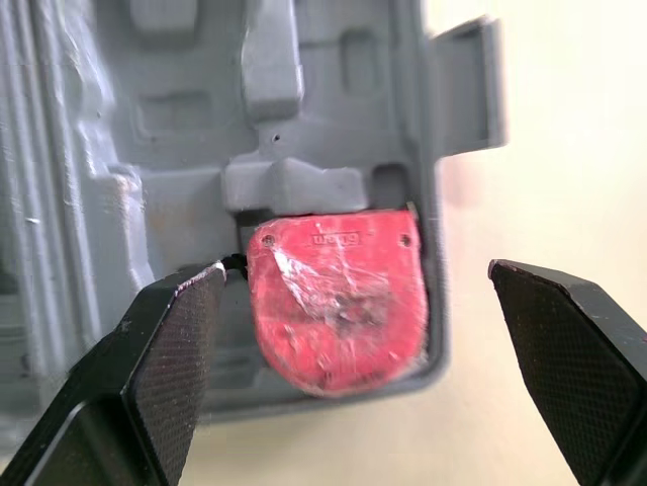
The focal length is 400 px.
Determine the physical width of the red tape measure. Reply in plain English.
0.056 m, roughly.
